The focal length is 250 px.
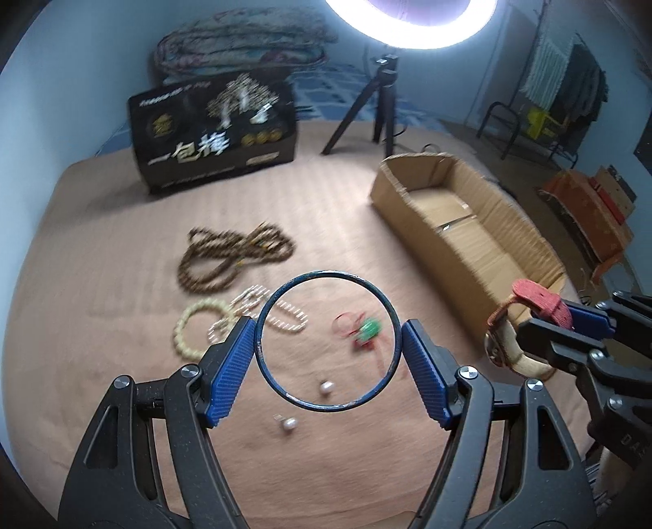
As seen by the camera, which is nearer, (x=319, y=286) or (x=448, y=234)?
(x=319, y=286)

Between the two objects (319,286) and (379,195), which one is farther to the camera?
(379,195)

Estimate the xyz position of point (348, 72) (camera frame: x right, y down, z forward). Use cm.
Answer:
(10.6, -90.8, 99.0)

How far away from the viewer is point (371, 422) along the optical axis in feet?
0.563

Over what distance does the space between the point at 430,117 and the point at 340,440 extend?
2.805 feet

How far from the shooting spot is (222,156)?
0.302m

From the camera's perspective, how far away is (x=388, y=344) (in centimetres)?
21.6

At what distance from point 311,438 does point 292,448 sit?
18 mm

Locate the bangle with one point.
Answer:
[385,306]

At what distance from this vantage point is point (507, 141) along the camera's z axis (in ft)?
5.789

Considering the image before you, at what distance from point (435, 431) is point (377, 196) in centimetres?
27.5

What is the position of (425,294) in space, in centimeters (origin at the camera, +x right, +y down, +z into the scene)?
(10.6, 4.1, 25.3)

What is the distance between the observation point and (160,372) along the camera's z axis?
0.552 feet

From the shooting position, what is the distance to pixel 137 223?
261mm

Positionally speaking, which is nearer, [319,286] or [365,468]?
[365,468]

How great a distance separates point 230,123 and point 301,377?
31.5 centimetres

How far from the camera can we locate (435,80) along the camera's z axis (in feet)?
4.648

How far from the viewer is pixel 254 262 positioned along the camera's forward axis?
253mm
